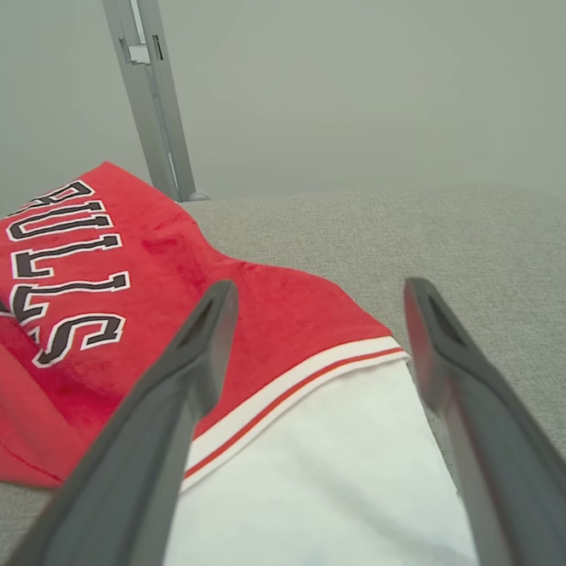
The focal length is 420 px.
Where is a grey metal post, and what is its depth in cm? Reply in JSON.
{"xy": [148, 72], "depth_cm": 65.5}
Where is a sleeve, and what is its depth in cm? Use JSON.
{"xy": [305, 480], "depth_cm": 18.4}
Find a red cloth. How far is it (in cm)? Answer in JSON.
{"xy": [288, 319], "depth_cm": 23.8}
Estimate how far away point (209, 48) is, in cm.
64.5
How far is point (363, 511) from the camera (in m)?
0.17
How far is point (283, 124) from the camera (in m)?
0.72
